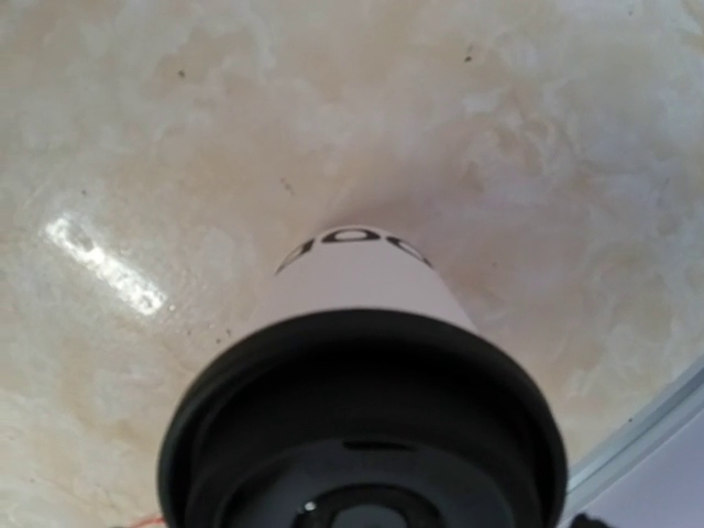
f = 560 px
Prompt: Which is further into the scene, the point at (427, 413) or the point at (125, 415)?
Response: the point at (125, 415)

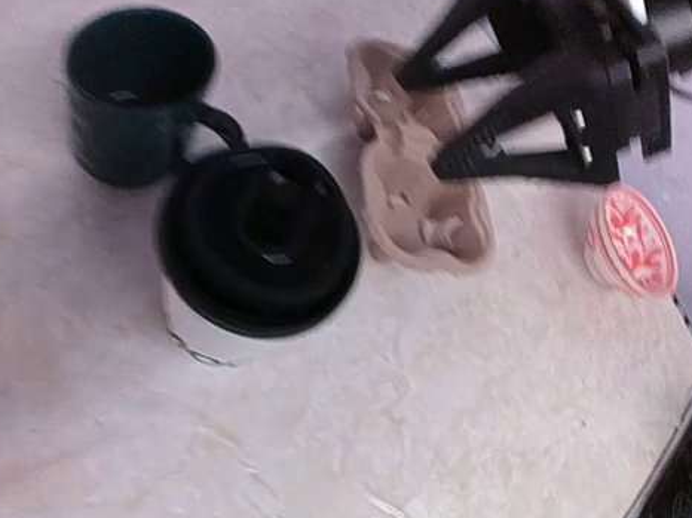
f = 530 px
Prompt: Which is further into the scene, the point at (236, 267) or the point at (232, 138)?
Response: the point at (232, 138)

